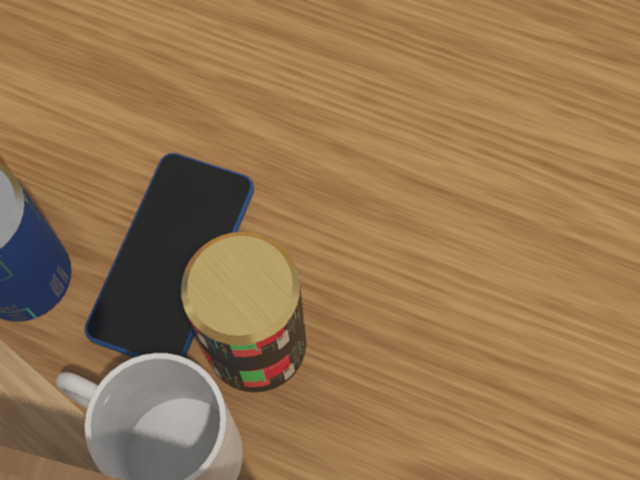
- Euclidean distance the phone @ <162, 255> to the can @ <246, 310>: 15.3 cm
- distance from pixel <236, 461> to the mug @ <157, 421>: 6.5 cm
- closest to lens, the mug @ <157, 421> or the can @ <246, 310>: the can
- farther from camera (pixel <201, 266> vs pixel <53, 407>): pixel <53, 407>
- pixel <18, 115> observed depth: 75.5 cm
- the phone @ <162, 255> distance to camera: 70.4 cm
- pixel <143, 227> depth (from camera): 71.2 cm
- pixel <76, 398> depth estimate: 63.1 cm
